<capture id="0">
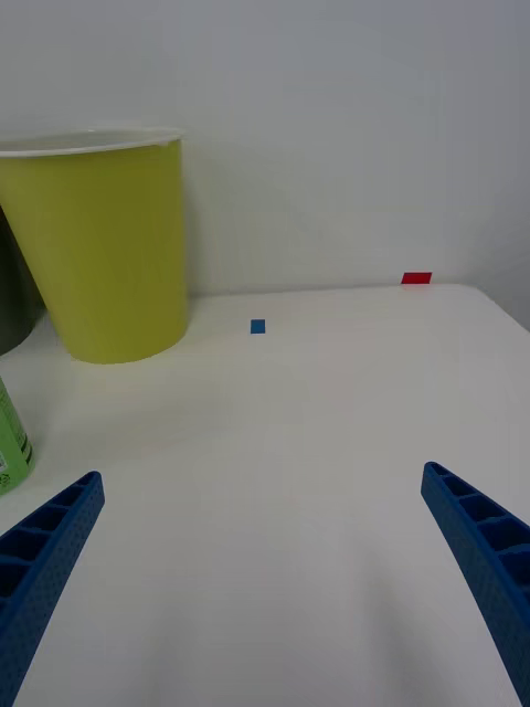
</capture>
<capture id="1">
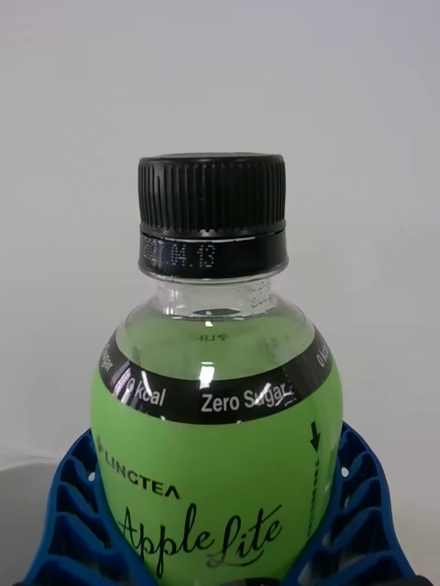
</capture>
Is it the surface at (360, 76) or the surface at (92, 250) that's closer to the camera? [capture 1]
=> surface at (360, 76)
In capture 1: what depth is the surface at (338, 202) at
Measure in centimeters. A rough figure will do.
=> 26
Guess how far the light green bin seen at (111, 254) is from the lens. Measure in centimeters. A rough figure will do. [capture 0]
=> 43
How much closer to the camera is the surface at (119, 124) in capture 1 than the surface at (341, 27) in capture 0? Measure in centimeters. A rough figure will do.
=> 21
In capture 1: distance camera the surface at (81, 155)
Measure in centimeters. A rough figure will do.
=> 27
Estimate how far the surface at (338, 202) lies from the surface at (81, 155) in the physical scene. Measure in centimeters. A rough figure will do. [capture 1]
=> 20
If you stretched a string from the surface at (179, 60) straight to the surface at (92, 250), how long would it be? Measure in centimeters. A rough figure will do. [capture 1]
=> 15
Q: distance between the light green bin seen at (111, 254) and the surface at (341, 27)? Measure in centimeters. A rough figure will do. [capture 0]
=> 36
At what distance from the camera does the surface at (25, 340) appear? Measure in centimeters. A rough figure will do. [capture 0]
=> 56
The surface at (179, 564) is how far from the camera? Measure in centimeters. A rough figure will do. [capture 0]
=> 29
